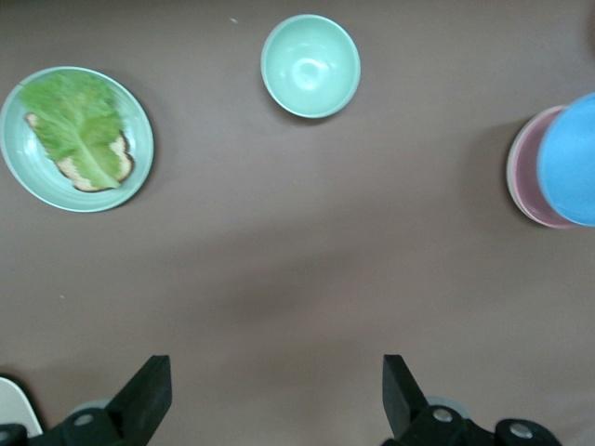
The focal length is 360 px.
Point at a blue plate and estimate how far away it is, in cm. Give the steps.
Position in the image: (310, 58)
Edges: (261, 66), (360, 66)
Apparent size = 360 - 261 = 99 px
Physical size ≈ 13.9 cm
Depth = focal length × physical size / apparent size = 360 × 13.9 / 99 = 50.5 cm
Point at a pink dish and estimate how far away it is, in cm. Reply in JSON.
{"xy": [522, 166], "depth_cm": 58.0}
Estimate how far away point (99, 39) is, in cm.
50.7
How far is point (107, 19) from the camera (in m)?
0.50
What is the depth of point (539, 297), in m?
0.65
